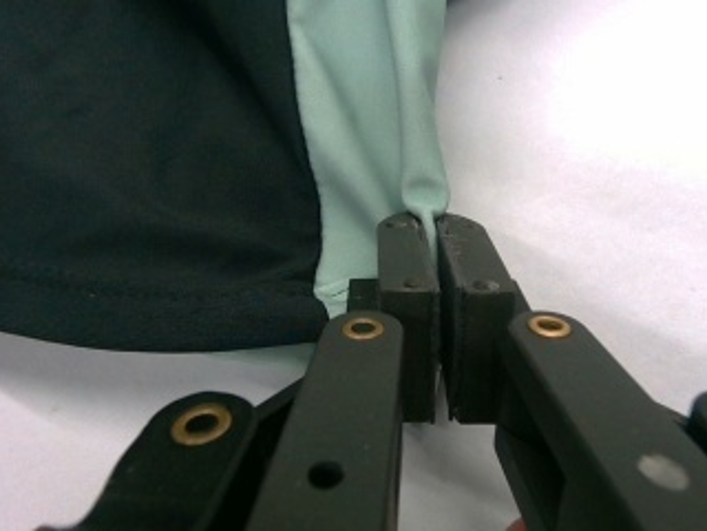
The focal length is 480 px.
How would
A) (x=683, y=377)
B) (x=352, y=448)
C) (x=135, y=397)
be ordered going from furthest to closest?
(x=135, y=397)
(x=683, y=377)
(x=352, y=448)

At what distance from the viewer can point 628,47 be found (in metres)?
0.138

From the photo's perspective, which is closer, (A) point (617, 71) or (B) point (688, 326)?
(B) point (688, 326)

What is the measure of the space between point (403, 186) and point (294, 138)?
3.5 centimetres

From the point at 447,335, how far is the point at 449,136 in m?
0.069

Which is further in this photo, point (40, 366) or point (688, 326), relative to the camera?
point (40, 366)

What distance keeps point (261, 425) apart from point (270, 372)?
0.044 meters

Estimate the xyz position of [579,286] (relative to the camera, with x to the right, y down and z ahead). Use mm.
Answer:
(52, 5, 106)

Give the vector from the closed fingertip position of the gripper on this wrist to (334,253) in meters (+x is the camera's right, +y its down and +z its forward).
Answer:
(-0.022, -0.009, 0.004)

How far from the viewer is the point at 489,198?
0.400ft

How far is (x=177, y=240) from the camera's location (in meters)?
0.125

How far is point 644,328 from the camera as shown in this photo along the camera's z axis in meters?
0.099

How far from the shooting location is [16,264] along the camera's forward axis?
0.442ft

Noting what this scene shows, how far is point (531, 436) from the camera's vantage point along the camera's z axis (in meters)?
0.071

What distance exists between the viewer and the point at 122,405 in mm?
127

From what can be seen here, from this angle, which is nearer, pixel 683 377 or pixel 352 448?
pixel 352 448

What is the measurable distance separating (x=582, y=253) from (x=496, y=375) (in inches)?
1.91

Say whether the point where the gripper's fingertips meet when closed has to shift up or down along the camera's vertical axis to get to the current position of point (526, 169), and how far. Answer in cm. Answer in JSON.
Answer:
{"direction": "up", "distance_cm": 3.2}

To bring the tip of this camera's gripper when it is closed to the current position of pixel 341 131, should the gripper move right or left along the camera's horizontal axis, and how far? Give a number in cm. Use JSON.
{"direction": "left", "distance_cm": 2.1}

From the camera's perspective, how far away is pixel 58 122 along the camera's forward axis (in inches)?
6.41

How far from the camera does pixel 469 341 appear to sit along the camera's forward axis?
0.255 feet

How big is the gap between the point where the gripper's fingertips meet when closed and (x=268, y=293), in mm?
37

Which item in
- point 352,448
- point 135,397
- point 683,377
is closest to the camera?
point 352,448

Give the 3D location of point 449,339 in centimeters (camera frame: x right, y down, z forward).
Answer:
(1.7, 1.3, 8.5)

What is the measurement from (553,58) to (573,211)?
56 millimetres

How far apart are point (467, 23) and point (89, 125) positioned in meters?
0.127

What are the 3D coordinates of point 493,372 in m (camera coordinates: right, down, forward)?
(0.024, 0.018, 0.079)
